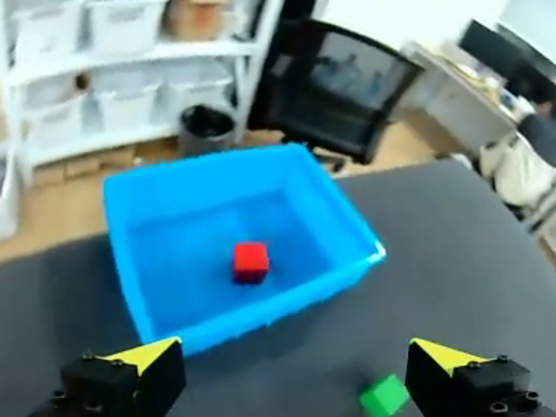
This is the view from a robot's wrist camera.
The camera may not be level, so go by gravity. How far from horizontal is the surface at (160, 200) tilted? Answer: About 86°
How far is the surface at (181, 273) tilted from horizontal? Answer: About 2°
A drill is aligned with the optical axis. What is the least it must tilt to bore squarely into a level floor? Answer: About 46°
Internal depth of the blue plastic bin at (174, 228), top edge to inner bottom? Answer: About 7.0 cm
